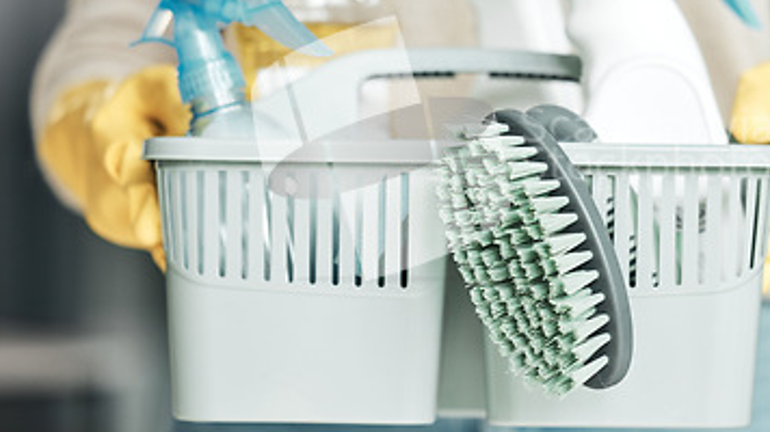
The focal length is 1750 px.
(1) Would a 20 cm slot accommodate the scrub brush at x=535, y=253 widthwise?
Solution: Yes
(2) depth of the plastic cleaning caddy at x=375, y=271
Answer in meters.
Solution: 0.856
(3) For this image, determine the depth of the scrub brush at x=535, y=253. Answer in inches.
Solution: 31.5
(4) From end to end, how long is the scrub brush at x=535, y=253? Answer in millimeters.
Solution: 132
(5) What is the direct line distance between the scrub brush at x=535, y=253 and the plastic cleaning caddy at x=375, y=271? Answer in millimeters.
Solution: 97
